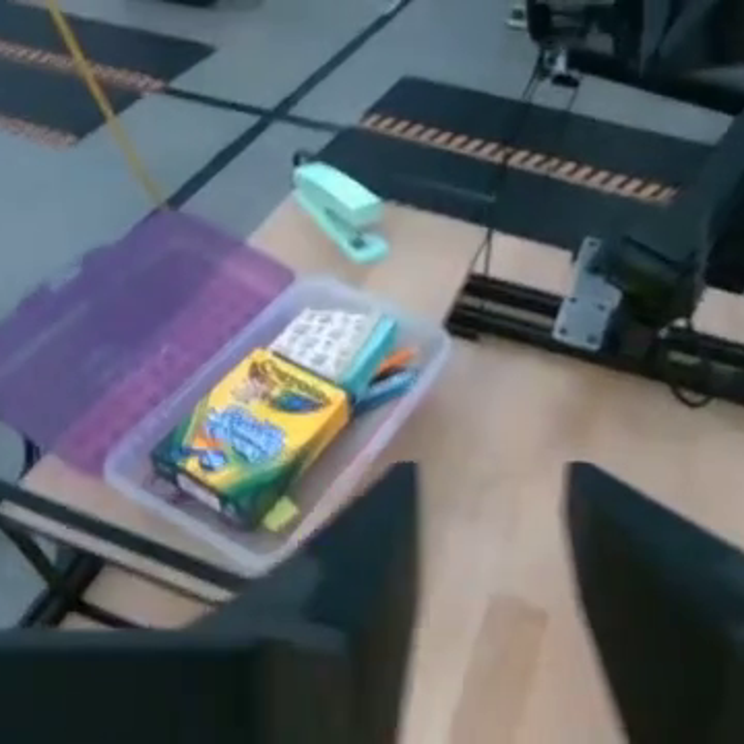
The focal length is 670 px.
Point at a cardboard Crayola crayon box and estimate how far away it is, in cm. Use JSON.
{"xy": [261, 424], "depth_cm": 39.9}
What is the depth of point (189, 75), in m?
2.92
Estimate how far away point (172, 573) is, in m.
0.35
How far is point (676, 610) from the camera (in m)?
0.07
